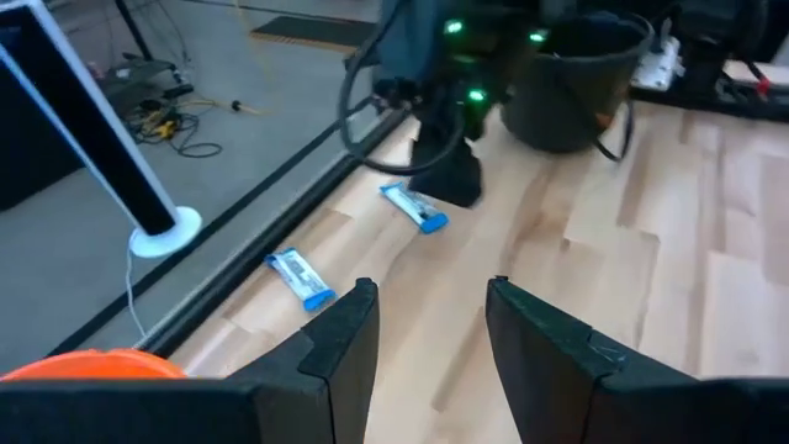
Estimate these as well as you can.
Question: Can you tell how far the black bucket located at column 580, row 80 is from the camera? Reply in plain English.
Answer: The black bucket located at column 580, row 80 lies at roughly 43.1 cm from the camera.

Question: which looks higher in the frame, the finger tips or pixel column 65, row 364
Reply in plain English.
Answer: The finger tips are higher in the frame.

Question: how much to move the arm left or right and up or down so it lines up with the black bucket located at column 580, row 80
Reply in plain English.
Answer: For the TCP to aim directly at the black bucket located at column 580, row 80, the required in-plane correction is 18.6 cm to the right and 5.6 cm up.

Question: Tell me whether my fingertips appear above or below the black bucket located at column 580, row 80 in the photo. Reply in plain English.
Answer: In the photo, the fingertips are below the black bucket located at column 580, row 80.

